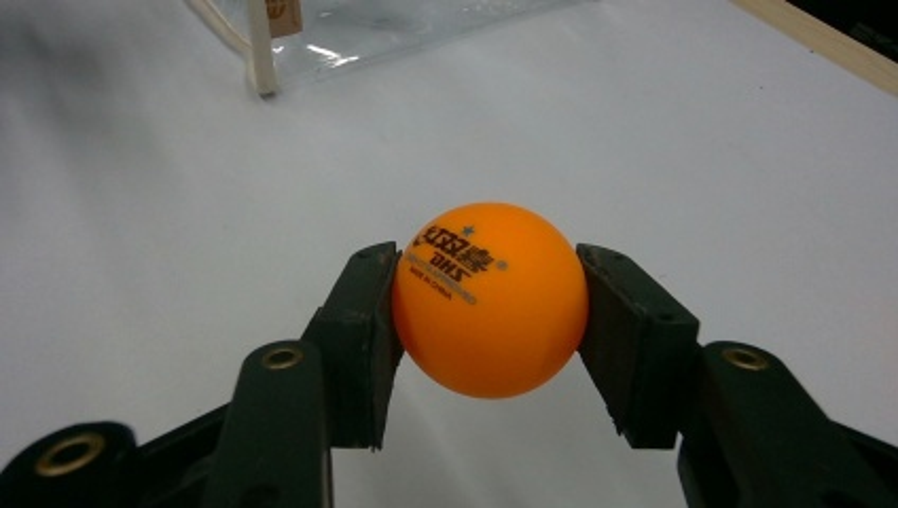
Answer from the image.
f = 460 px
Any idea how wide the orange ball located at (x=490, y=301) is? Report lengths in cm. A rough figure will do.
3 cm
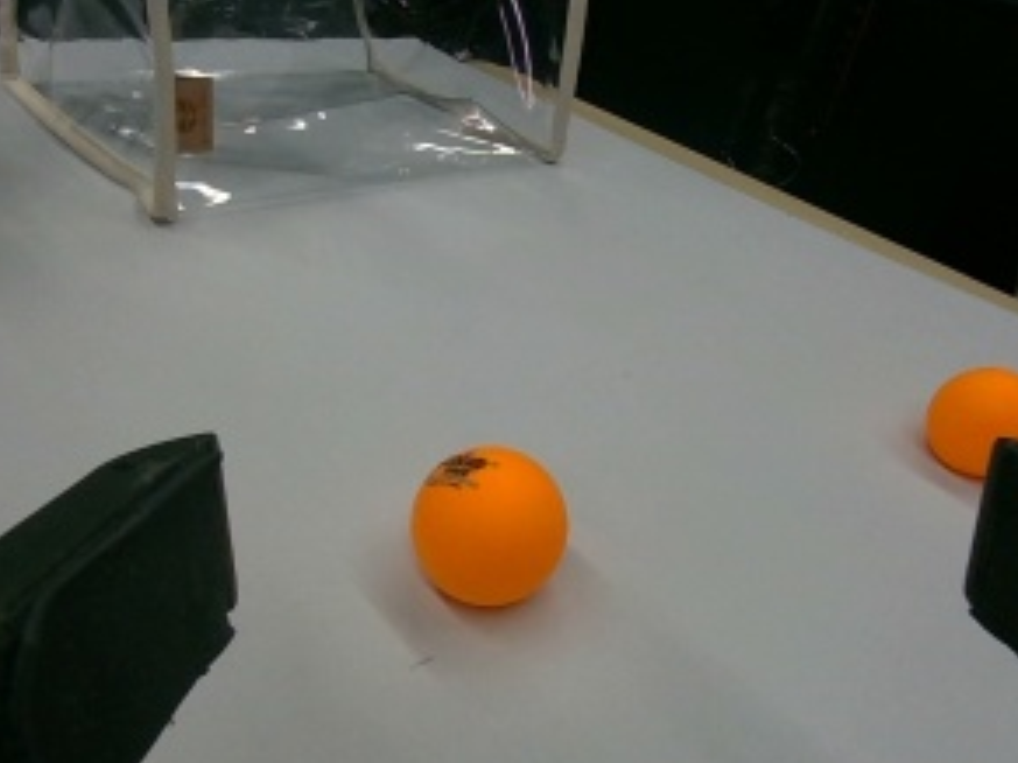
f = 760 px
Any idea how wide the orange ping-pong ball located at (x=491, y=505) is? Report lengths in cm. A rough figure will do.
4 cm
